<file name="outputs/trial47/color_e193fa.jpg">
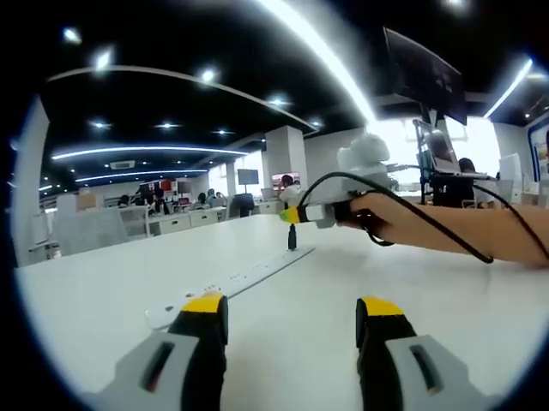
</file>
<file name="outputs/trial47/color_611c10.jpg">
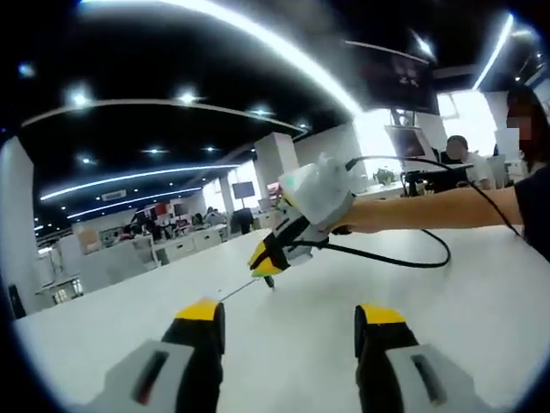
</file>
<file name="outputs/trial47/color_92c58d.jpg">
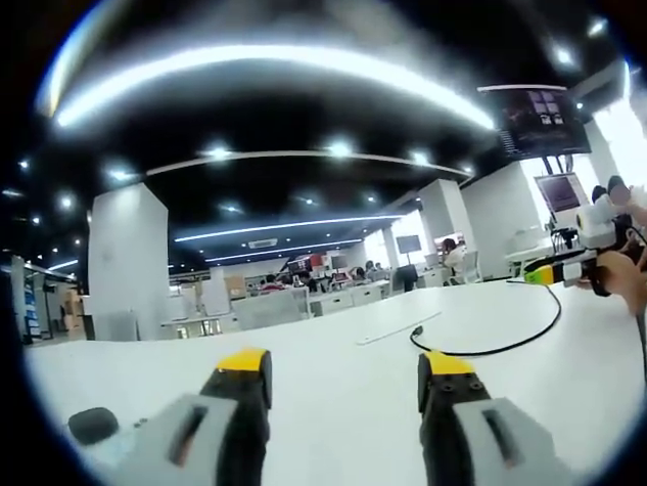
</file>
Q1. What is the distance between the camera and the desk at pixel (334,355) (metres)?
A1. 0.46

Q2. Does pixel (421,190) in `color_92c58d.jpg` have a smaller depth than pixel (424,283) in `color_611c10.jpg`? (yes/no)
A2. No.

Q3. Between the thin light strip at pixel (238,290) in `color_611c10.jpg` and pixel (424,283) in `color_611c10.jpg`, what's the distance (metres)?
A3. 0.34

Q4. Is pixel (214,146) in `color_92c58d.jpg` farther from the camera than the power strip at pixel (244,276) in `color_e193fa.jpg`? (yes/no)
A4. Yes.

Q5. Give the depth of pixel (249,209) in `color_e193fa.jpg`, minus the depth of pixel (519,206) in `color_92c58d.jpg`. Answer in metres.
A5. -0.92

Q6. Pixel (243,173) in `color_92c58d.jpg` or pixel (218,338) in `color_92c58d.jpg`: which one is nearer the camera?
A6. pixel (218,338) in `color_92c58d.jpg`

